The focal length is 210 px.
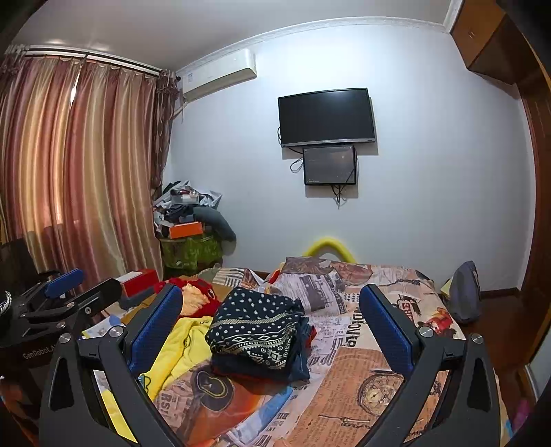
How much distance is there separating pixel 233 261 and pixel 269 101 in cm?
153.2

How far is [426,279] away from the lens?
0.774 metres

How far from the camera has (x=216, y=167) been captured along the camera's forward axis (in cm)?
193.4

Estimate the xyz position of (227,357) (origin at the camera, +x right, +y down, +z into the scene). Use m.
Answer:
(-0.100, 0.310, 0.429)

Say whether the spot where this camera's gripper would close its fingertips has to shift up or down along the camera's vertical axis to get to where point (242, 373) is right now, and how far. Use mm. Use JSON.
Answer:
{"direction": "down", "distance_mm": 315}

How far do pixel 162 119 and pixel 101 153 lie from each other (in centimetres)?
81.3

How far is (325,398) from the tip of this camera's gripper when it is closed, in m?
0.396

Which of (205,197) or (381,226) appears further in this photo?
(205,197)

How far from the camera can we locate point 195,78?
1670 mm

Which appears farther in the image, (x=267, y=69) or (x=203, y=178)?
(x=203, y=178)

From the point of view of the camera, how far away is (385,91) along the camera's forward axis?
47.37 inches

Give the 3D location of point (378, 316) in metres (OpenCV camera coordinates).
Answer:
(0.058, 0.047, 0.095)

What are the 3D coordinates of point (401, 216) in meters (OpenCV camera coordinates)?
(0.986, -0.085, 1.369)

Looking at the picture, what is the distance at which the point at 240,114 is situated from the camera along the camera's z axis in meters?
1.728

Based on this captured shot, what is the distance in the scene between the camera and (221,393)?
0.377 metres

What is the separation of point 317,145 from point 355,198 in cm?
48.4

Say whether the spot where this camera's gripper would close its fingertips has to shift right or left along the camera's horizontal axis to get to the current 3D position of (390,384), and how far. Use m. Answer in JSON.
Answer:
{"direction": "right", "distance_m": 0.271}

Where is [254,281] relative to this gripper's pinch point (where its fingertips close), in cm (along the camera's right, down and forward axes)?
(-9.0, 28.0, 109.1)

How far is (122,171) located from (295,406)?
2.013 m

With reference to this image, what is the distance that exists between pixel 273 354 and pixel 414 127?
5.496ft

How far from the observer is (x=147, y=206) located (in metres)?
1.750

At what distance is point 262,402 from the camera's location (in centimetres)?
36.3

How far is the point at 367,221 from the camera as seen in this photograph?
148.9cm

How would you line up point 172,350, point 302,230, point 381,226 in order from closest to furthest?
point 172,350 < point 381,226 < point 302,230

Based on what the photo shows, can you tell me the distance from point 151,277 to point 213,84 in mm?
1798

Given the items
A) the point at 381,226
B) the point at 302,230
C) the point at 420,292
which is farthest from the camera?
the point at 302,230

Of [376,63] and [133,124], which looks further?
[133,124]
